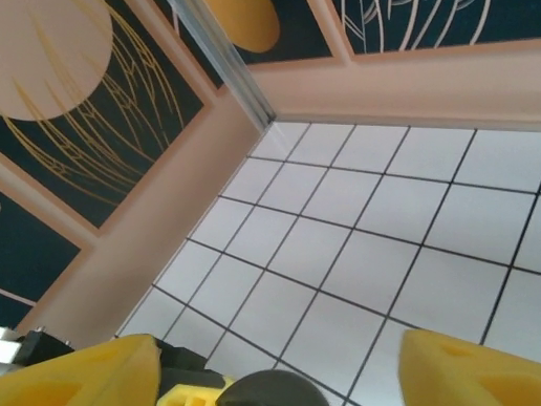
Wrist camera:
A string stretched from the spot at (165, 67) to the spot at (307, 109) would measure 28.5 cm.
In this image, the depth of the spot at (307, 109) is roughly 83.0 cm.
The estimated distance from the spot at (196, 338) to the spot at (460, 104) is 51.2 cm.
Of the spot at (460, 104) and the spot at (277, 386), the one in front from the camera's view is the spot at (277, 386).
